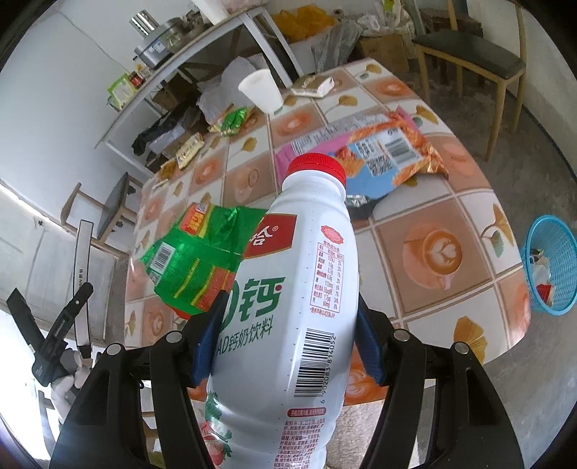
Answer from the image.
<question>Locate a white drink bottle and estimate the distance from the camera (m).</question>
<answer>(288, 306), 0.08 metres</answer>
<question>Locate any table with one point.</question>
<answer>(432, 224)</answer>
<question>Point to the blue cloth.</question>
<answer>I don't see the blue cloth anywhere in the frame.</answer>
